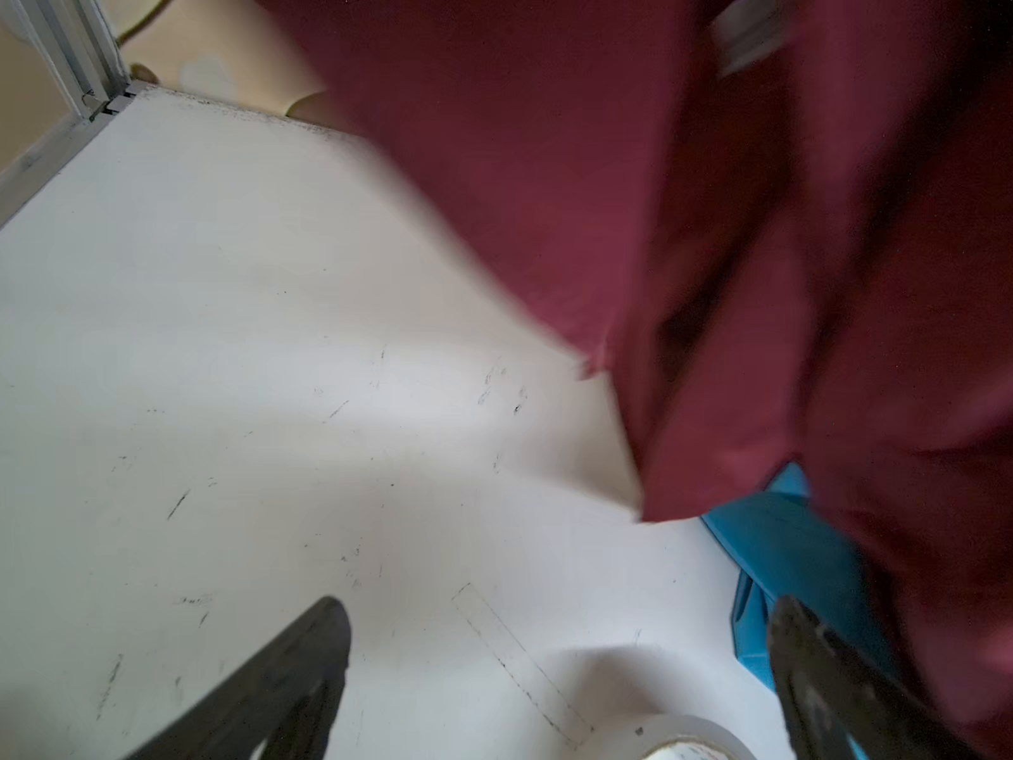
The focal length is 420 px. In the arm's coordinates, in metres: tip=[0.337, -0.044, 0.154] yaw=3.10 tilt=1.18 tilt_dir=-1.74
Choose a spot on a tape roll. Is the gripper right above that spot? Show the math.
Tape roll: at (661, 737)
Going straight down, the gripper lands at: (468, 695)
Gap right in the image ~ 0.088 m
Gap up in the image ~ -0.015 m
Image right, in the arm's axes = (cos(yaw), sin(yaw)) = (cos(3.10), sin(3.10)) = (-0.999, 0.042)
Image up, in the arm's axes = (-sin(yaw), cos(yaw)) = (-0.042, -0.999)
Move = gap right * image right + gap up * image up = 0.088 * (-0.999, 0.042) + (-0.015) * (-0.042, -0.999) = (-0.087, 0.019) m
Goal = tip + move = (0.337, -0.044) + (-0.087, 0.019) = (0.250, -0.025) m
Length of the move = sqrt((-0.087)**2 + 0.019**2) = 0.089 m
Lined up (within 0.02 m)? 0.089 >= 0.02, so no
